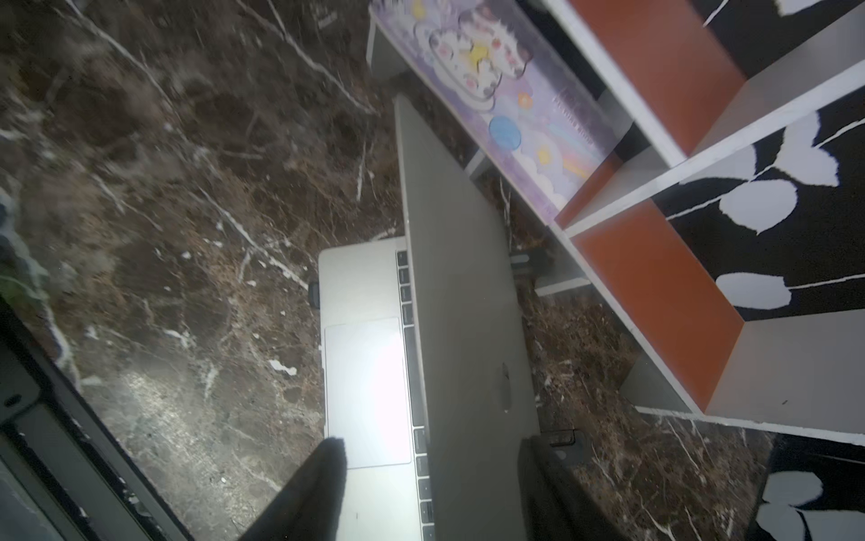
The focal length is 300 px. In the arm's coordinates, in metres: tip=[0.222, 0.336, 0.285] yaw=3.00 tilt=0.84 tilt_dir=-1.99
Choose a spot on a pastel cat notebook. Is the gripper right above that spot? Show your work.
Pastel cat notebook: pixel (473, 46)
Spot straight below the gripper: (361, 408)
Error right in the picture ~ 0.086 m
Error up in the picture ~ 0.368 m
Picture right, in the arm's axes = (cos(yaw), sin(yaw)) = (cos(3.00), sin(3.00)) = (-0.990, 0.141)
Picture up, in the arm's axes = (-sin(yaw), cos(yaw)) = (-0.141, -0.990)
Move = error right * picture right + error up * picture up = 0.086 * (-0.990, 0.141) + 0.368 * (-0.141, -0.990) = (-0.137, -0.352) m
Target = tip + move = (0.222, 0.336) + (-0.137, -0.352) = (0.085, -0.016) m
Length of the move = sqrt((-0.137)**2 + (-0.352)**2) = 0.378 m
Lined up (within 0.02 m)? 0.378 >= 0.02, so no
